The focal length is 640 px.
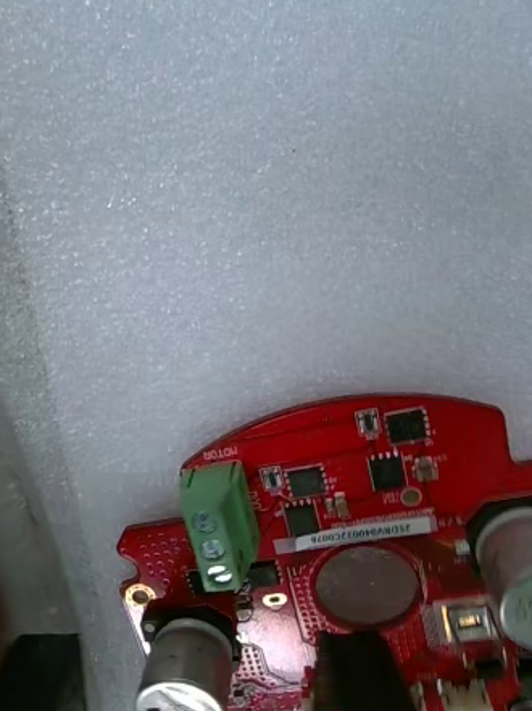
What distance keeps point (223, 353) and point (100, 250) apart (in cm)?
2.6

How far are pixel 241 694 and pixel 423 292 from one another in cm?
8.3

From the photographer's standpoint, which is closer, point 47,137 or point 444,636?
point 47,137

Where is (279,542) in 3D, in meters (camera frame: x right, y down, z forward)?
(0.002, 0.033, 0.113)

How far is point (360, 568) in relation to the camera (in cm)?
11.5

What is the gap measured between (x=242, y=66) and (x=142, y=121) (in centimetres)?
1.6

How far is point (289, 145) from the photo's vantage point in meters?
0.10

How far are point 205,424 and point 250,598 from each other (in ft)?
0.11

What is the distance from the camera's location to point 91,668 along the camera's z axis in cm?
12.7

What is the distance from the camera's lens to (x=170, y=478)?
0.369 ft

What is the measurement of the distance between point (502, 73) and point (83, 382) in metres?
0.08

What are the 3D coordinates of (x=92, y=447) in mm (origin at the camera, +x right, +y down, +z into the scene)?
(-30, 16, 109)

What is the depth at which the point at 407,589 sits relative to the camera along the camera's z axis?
0.12 m

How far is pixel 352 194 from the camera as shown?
99mm

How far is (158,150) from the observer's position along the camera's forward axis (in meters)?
0.09

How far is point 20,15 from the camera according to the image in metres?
0.08

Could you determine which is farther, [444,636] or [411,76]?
[444,636]

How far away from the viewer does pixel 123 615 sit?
0.12 m

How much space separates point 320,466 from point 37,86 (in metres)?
0.07

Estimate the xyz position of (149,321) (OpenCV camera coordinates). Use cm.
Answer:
(-1.9, -0.5, 10.1)
